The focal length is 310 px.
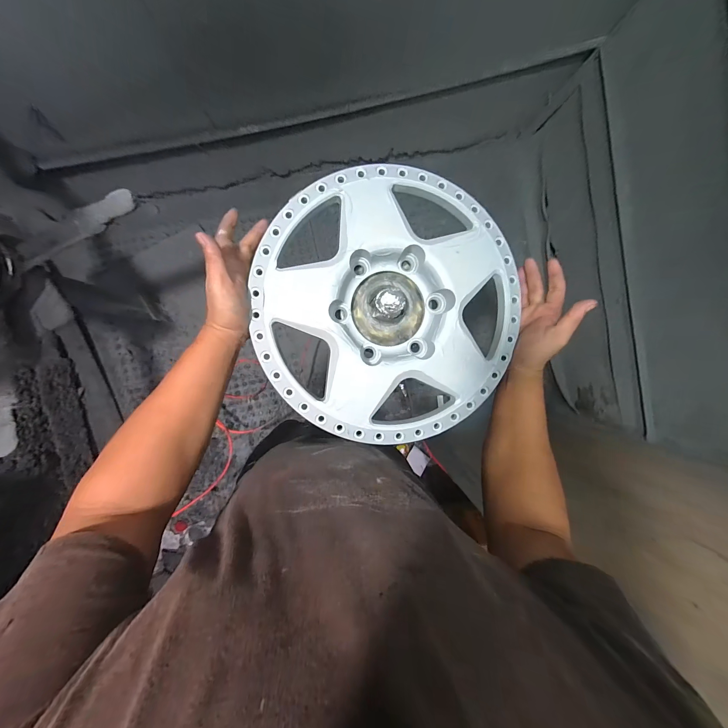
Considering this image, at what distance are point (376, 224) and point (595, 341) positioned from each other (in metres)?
1.17

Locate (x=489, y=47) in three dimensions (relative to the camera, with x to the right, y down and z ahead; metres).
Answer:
(0.390, -0.981, 0.950)

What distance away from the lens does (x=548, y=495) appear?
0.39 m

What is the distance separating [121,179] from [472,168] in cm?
145.3

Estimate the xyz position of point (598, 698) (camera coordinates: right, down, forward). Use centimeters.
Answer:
(12.7, 18.2, 16.6)

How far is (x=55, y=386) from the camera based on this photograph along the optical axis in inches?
44.66

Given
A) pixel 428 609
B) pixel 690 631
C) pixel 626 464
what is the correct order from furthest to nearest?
1. pixel 626 464
2. pixel 690 631
3. pixel 428 609

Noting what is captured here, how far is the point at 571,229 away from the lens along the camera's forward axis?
121.2 centimetres

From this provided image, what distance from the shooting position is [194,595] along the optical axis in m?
0.19

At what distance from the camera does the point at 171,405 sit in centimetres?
34.7

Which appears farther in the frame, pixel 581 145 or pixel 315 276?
pixel 581 145

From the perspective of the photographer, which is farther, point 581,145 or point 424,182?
point 581,145

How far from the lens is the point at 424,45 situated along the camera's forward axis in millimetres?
916

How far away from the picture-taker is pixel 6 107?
81.7 cm

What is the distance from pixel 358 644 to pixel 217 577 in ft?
0.34

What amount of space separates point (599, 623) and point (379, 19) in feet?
4.38

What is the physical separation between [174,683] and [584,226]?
1.51m

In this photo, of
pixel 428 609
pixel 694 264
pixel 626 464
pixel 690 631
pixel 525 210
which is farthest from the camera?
pixel 525 210

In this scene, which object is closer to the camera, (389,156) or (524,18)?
(524,18)

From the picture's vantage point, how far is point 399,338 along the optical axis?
0.46 m

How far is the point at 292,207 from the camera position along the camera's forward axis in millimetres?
403

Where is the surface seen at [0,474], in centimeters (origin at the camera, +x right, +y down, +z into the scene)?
(-105.8, 32.0, 89.1)

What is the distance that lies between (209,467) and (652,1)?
2.07 meters
